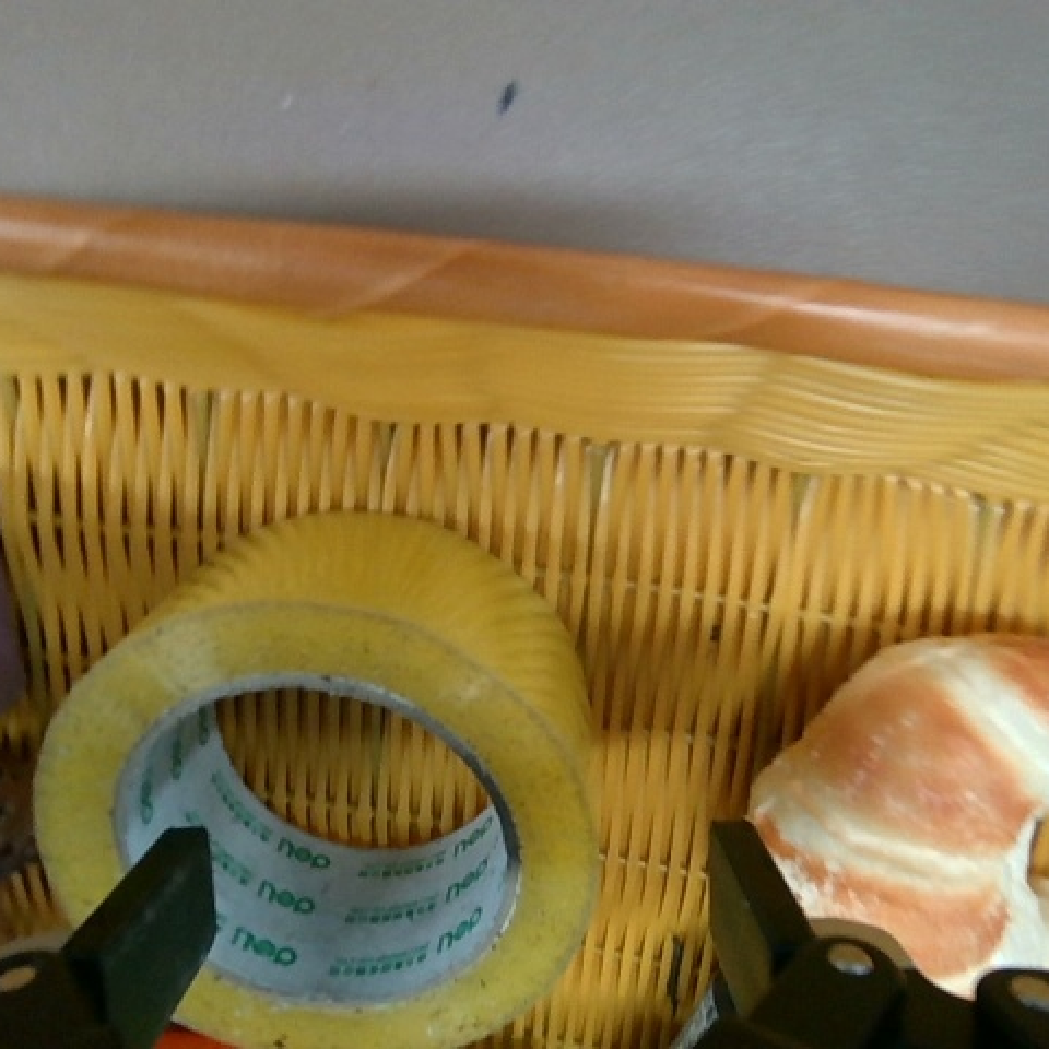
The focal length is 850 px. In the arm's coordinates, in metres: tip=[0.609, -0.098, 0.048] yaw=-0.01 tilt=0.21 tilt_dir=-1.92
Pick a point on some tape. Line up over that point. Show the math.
Tape: at (422, 945)
Spot straight below the gripper: (485, 717)
Gap right in the image ~ -0.012 m
Gap up in the image ~ -0.038 m
Image right, in the arm's axes = (cos(yaw), sin(yaw)) = (cos(-0.01), sin(-0.01)) = (1.000, -0.010)
Image up, in the arm's axes = (-sin(yaw), cos(yaw)) = (0.010, 1.000)
Move = gap right * image right + gap up * image up = -0.012 * (1.000, -0.010) + (-0.038) * (0.010, 1.000) = (-0.012, -0.038) m
Goal = tip + move = (0.609, -0.098) + (-0.012, -0.038) = (0.597, -0.136) m
Length of the move = sqrt((-0.012)**2 + (-0.038)**2) = 0.040 m
Lined up already (within 0.02 m)? 0.040 >= 0.02, so no
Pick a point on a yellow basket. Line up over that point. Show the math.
Yellow basket: at (759, 479)
Spot straight below the gripper: (485, 717)
Gap right in the image ~ 0.060 m
Gap up in the image ~ 0.061 m
Image right, in the arm's axes = (cos(yaw), sin(yaw)) = (cos(-0.01), sin(-0.01)) = (1.000, -0.010)
Image up, in the arm's axes = (-sin(yaw), cos(yaw)) = (0.010, 1.000)
Move = gap right * image right + gap up * image up = 0.060 * (1.000, -0.010) + 0.061 * (0.010, 1.000) = (0.061, 0.060) m
Goal = tip + move = (0.609, -0.098) + (0.061, 0.060) = (0.670, -0.038) m
Length of the move = sqrt(0.061**2 + 0.060**2) = 0.086 m
Lined up already (within 0.02 m)? 0.086 >= 0.02, so no
